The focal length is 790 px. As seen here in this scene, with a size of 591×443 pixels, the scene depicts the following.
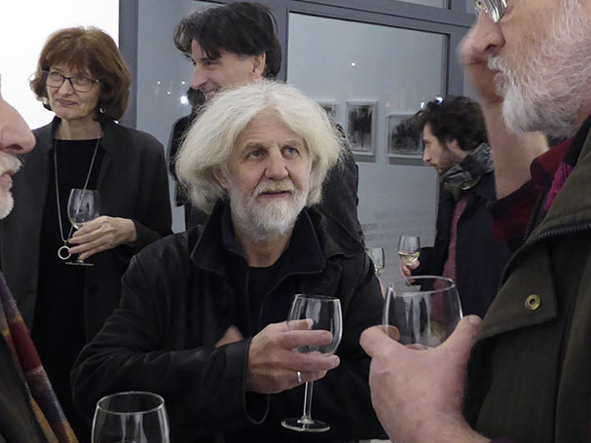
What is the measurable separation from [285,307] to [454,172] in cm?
186

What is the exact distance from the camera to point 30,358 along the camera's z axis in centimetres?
137

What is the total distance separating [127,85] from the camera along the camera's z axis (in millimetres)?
3025

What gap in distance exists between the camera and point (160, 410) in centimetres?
131

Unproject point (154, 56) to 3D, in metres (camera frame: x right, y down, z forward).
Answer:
(-0.77, -0.90, 4.27)

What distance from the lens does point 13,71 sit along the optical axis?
345 centimetres

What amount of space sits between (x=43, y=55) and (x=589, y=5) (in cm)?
231

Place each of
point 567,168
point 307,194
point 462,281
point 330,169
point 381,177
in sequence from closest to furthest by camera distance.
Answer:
1. point 567,168
2. point 307,194
3. point 330,169
4. point 462,281
5. point 381,177

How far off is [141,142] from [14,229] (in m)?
0.57

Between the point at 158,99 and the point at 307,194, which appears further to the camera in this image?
the point at 158,99

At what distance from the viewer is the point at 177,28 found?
10.4ft

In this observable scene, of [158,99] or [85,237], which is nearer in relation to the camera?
[85,237]

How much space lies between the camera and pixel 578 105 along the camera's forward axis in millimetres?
1184

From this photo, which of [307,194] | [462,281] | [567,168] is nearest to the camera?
[567,168]

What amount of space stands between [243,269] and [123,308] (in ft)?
1.06

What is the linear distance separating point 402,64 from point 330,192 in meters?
3.57

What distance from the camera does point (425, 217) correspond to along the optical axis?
6160 mm

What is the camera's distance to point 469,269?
10.9 ft

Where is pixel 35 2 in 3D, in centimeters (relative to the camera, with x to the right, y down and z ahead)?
(-117, -99, 350)

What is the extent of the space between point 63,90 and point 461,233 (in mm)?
1766

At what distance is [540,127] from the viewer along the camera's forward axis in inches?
49.0

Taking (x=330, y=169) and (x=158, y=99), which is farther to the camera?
(x=158, y=99)

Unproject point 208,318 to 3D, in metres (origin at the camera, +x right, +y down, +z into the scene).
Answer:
(-0.21, 0.24, 1.95)
